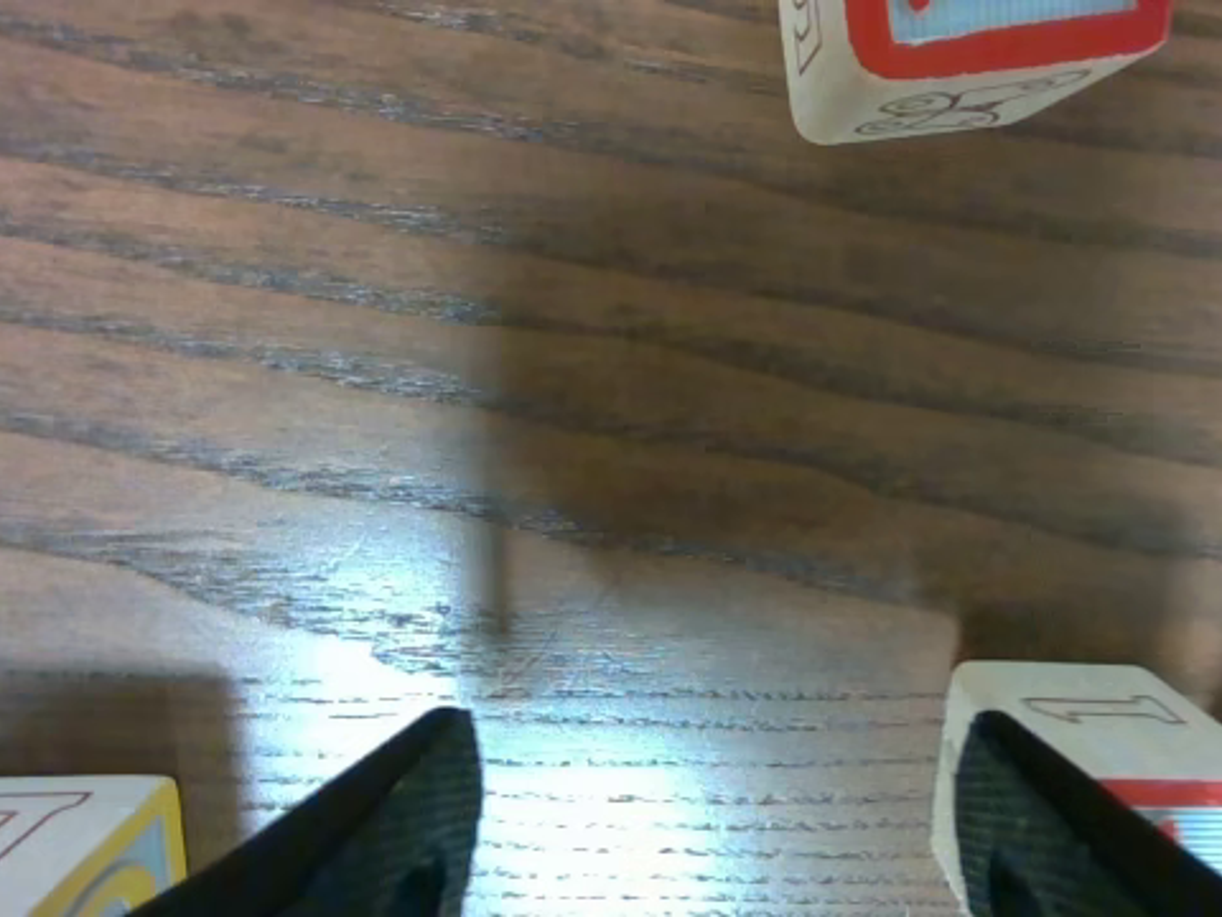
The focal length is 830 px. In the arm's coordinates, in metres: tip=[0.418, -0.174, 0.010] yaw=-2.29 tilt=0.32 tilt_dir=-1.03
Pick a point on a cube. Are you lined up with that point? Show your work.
Cube: pixel (11, 844)
Where the gripper would land: (691, 685)
Offset right in the picture ≈ -0.080 m
Offset up in the picture ≈ -0.012 m
Picture right, in the arm's axes = (cos(yaw), sin(yaw)) = (cos(-2.29), sin(-2.29)) = (-0.659, -0.752)
Picture up, in the arm's axes = (-sin(yaw), cos(yaw)) = (0.752, -0.659)
Move = offset right × picture right + offset up × picture up = -0.080 × (-0.659, -0.752) + (-0.012) × (0.752, -0.659) = (0.044, 0.068) m
Target = tip + move = (0.418, -0.174) + (0.044, 0.068) = (0.462, -0.106) m
Length of the move = √(0.044² + 0.068²) = 0.081 m
Lined up (within 0.02 m)? 0.081 ≥ 0.02, so no
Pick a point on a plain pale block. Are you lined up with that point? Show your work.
Plain pale block: pixel (1172, 762)
Where the gripper would land: (691, 685)
Offset right in the picture ≈ 0.051 m
Offset up in the picture ≈ 0.001 m
Picture right, in the arm's axes = (cos(yaw), sin(yaw)) = (cos(-2.29), sin(-2.29)) = (-0.659, -0.752)
Picture up, in the arm's axes = (-sin(yaw), cos(yaw)) = (0.752, -0.659)
Move = offset right × picture right + offset up × picture up = 0.051 × (-0.659, -0.752) + 0.001 × (0.752, -0.659) = (-0.033, -0.039) m
Target = tip + move = (0.418, -0.174) + (-0.033, -0.039) = (0.385, -0.213) m
Length of the move = √((-0.033)² + (-0.039)²) = 0.051 m
Lined up (within 0.02 m)? 0.051 ≥ 0.02, so no
